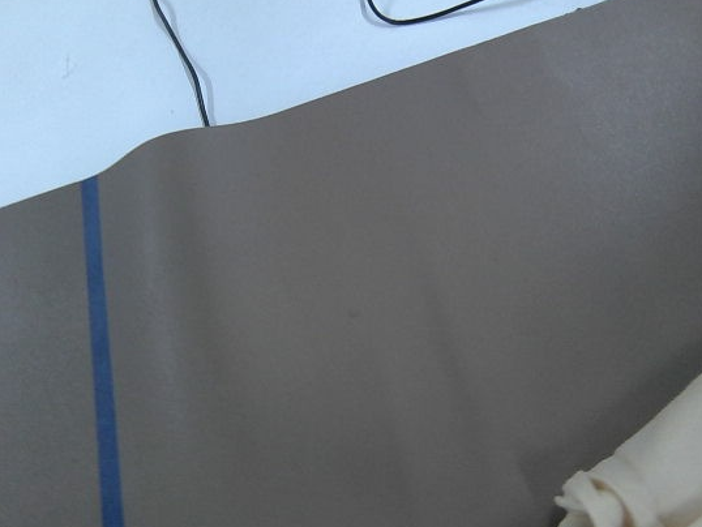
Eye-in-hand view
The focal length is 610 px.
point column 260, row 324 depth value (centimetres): 27.6
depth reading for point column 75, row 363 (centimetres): 29.2
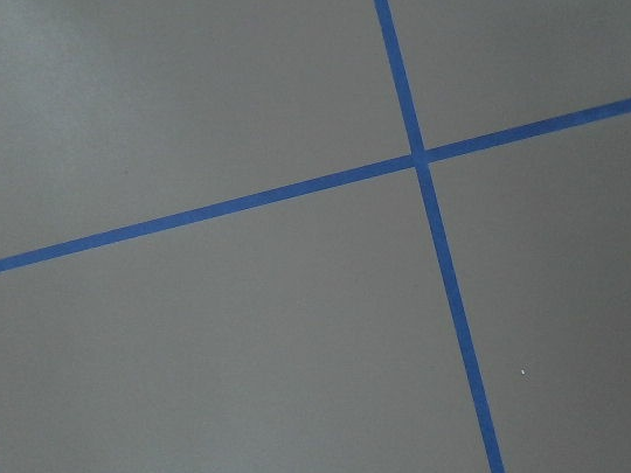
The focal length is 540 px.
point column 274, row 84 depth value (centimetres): 43.3
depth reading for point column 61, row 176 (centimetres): 45.2
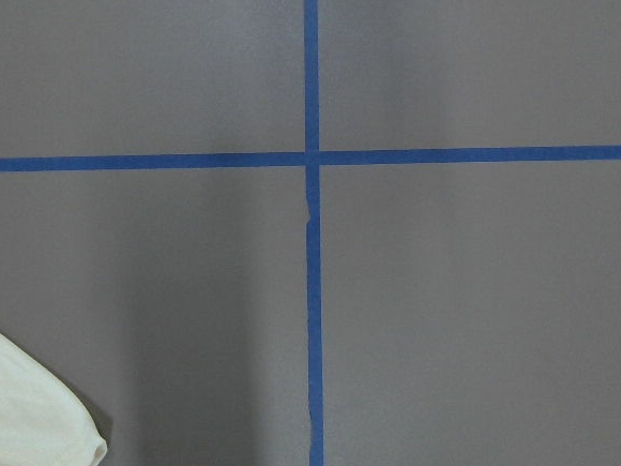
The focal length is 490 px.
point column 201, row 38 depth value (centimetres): 35.8
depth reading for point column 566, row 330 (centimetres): 36.2
